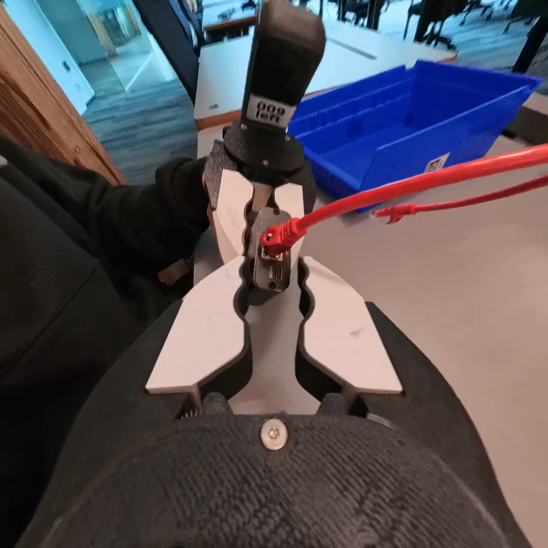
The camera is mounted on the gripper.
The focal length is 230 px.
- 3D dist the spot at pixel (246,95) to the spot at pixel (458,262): 29.3 cm
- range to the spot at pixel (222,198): 17.5 cm
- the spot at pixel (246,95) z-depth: 18.1 cm
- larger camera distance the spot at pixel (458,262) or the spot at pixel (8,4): the spot at pixel (8,4)
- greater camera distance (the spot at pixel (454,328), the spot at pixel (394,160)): the spot at pixel (394,160)
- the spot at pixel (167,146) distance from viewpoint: 246.3 cm
